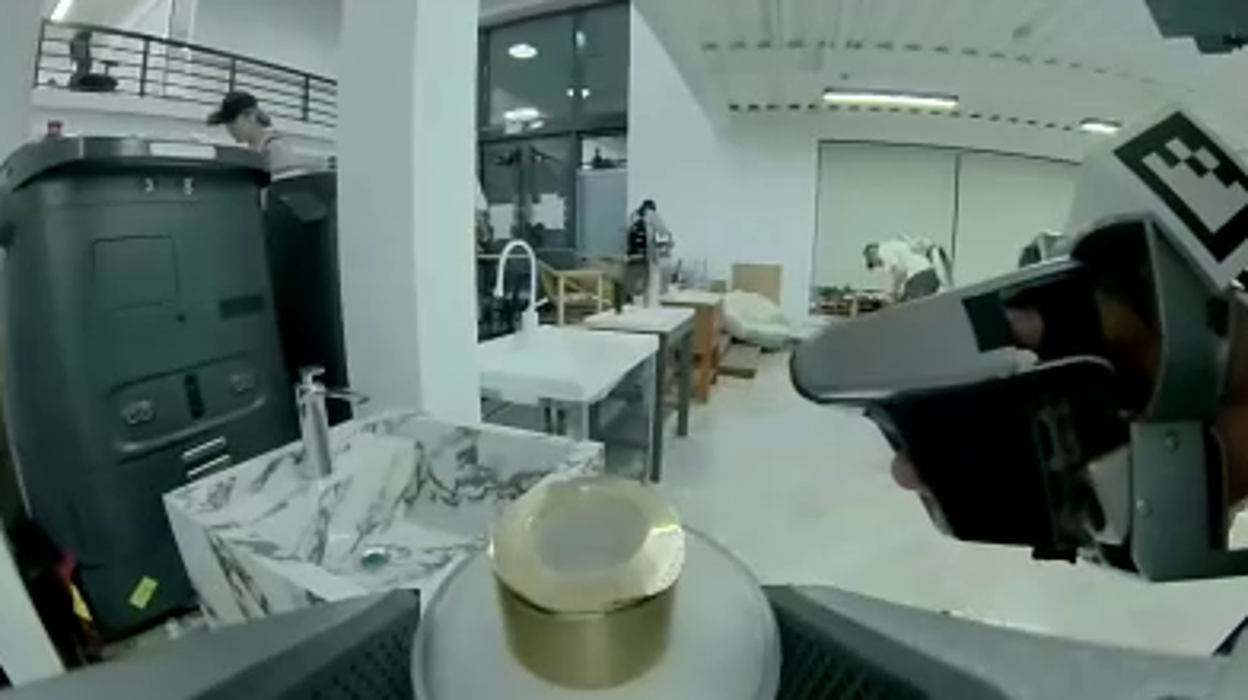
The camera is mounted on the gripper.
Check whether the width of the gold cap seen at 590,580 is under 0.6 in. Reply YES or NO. NO
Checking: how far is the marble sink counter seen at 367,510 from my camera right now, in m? The camera is 0.738 m from the marble sink counter seen at 367,510.
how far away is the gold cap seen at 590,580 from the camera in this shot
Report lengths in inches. Close to 2.5 in.
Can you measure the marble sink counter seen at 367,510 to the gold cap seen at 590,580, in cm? Around 80.5 cm, point to point.
